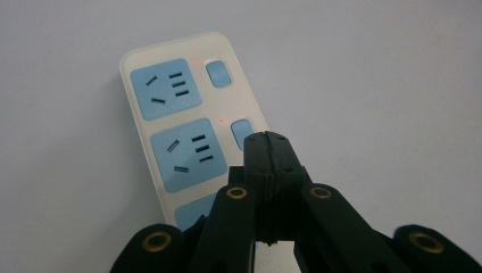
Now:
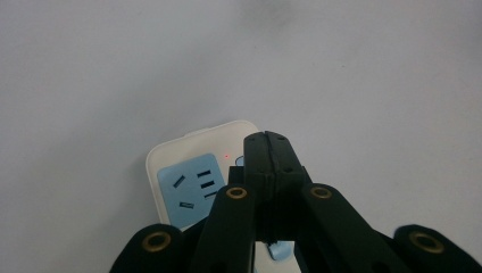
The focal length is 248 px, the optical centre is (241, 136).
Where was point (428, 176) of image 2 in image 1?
[395, 100]
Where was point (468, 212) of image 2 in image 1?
[431, 131]
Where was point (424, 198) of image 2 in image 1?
[391, 119]
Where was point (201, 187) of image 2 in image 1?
[173, 86]
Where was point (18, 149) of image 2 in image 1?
out of view
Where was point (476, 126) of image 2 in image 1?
[442, 58]
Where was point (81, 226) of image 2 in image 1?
[59, 135]
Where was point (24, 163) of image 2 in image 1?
[1, 78]
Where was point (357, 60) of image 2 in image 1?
out of view
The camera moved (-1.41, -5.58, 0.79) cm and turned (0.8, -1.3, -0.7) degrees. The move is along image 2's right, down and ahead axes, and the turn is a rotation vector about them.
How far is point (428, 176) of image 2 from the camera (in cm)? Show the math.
Same point in image 1: (395, 100)
Lens distortion: small
With the camera's turn undone = (395, 100) rotated by (-0.8, 1.3, 0.7) degrees = (403, 105)
Parallax in y = 105 - 176 = -71 px
Pixels from centre = 105 - 136 = -31 px
Depth = (focal length * move down - pixels from centre * move ahead) / parallax = (248 * (-5.58) - (-31) * 0.79) / (-71) = (-1383.84 - (-24.49)) / (-71) = -1359.35 / (-71) = 19.1 cm
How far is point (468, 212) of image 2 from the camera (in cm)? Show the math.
Same point in image 1: (431, 131)
Lens distortion: small
With the camera's turn undone = (431, 131) rotated by (-0.8, 1.3, 0.7) degrees = (440, 137)
Parallax in y = 137 - 212 = -75 px
Pixels from centre = 137 - 136 = 1 px
Depth = (focal length * move down - pixels from centre * move ahead) / parallax = (248 * (-5.58) - 1 * 0.79) / (-75) = (-1383.84 - 0.79) / (-75) = -1384.63 / (-75) = 18.5 cm
